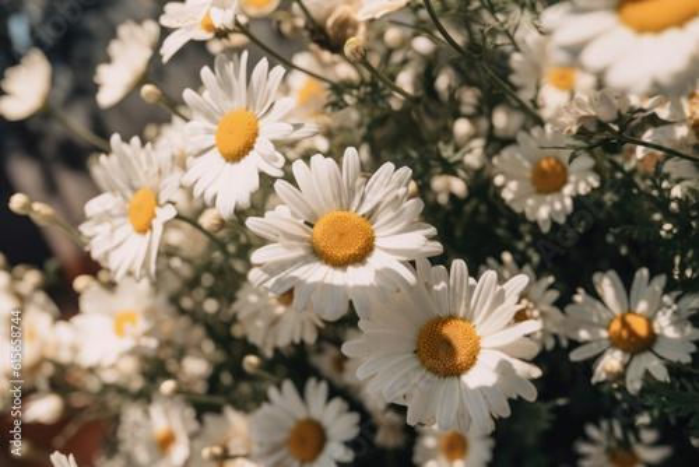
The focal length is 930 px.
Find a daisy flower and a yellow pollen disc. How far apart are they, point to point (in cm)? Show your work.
Daisy flower: at (449, 348), depth ≈ 20.1 cm
Yellow pollen disc: at (448, 346), depth ≈ 20.1 cm
Difference across the image ≈ 0.1 cm
Depth difference = 20.1 − 20.1 = 0.0 cm
Distance = √(difference across the image² + depth difference²) = √(0.1² + 0.0²) = 0.1 cm
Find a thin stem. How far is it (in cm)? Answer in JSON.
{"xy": [278, 56], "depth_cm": 22.1}
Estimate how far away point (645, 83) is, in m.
0.155
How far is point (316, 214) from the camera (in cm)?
20.1
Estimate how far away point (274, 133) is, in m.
0.204
